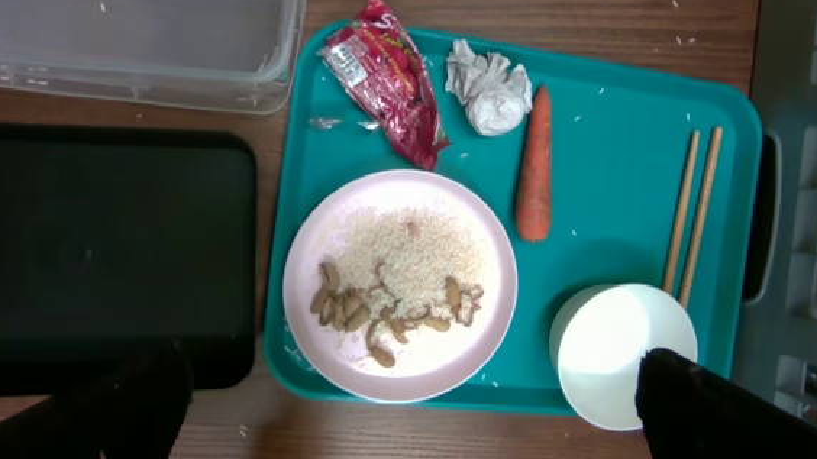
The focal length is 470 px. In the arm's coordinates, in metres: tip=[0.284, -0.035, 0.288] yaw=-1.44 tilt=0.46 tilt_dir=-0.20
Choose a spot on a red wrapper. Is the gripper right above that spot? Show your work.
Red wrapper: at (371, 54)
Spot straight below the gripper: (357, 234)
Error right in the picture ~ 0.009 m
Error up in the picture ~ 0.141 m
Picture right, in the arm's axes = (cos(yaw), sin(yaw)) = (cos(-1.44), sin(-1.44)) = (0.130, -0.991)
Picture up, in the arm's axes = (-sin(yaw), cos(yaw)) = (0.991, 0.130)
Move = error right * picture right + error up * picture up = 0.009 * (0.130, -0.991) + 0.141 * (0.991, 0.130) = (0.141, 0.009) m
New position = tip + move = (0.284, -0.035) + (0.141, 0.009) = (0.425, -0.026) m
Distance to move = sqrt(0.141**2 + 0.009**2) = 0.141 m
Lined up (within 0.02 m)? 0.141 >= 0.02, so no
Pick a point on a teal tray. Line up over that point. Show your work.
Teal tray: at (625, 125)
Spot straight below the gripper: (357, 234)
Error right in the picture ~ 0.235 m
Error up in the picture ~ 0.095 m
Picture right, in the arm's axes = (cos(yaw), sin(yaw)) = (cos(-1.44), sin(-1.44)) = (0.130, -0.991)
Picture up, in the arm's axes = (-sin(yaw), cos(yaw)) = (0.991, 0.130)
Move = error right * picture right + error up * picture up = 0.235 * (0.130, -0.991) + 0.095 * (0.991, 0.130) = (0.125, -0.221) m
New position = tip + move = (0.284, -0.035) + (0.125, -0.221) = (0.409, -0.256) m
Distance to move = sqrt(0.125**2 + (-0.221)**2) = 0.254 m
Lined up already (within 0.02 m)? 0.254 >= 0.02, so no
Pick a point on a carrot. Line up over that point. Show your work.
Carrot: at (535, 188)
Spot straight below the gripper: (357, 234)
Error right in the picture ~ 0.143 m
Error up in the picture ~ 0.038 m
Picture right, in the arm's axes = (cos(yaw), sin(yaw)) = (cos(-1.44), sin(-1.44)) = (0.130, -0.991)
Picture up, in the arm's axes = (-sin(yaw), cos(yaw)) = (0.991, 0.130)
Move = error right * picture right + error up * picture up = 0.143 * (0.130, -0.991) + 0.038 * (0.991, 0.130) = (0.056, -0.137) m
New position = tip + move = (0.284, -0.035) + (0.056, -0.137) = (0.340, -0.172) m
Distance to move = sqrt(0.056**2 + (-0.137)**2) = 0.148 m
Lined up already (within 0.02 m)? 0.148 >= 0.02, so no
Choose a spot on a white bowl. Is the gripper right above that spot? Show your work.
White bowl: at (619, 320)
Spot straight below the gripper: (357, 234)
Error right in the picture ~ 0.220 m
Error up in the picture ~ -0.073 m
Picture right, in the arm's axes = (cos(yaw), sin(yaw)) = (cos(-1.44), sin(-1.44)) = (0.130, -0.991)
Picture up, in the arm's axes = (-sin(yaw), cos(yaw)) = (0.991, 0.130)
Move = error right * picture right + error up * picture up = 0.220 * (0.130, -0.991) + (-0.073) * (0.991, 0.130) = (-0.044, -0.228) m
New position = tip + move = (0.284, -0.035) + (-0.044, -0.228) = (0.240, -0.263) m
Distance to move = sqrt((-0.044)**2 + (-0.228)**2) = 0.232 m
Lined up (within 0.02 m)? 0.232 >= 0.02, so no
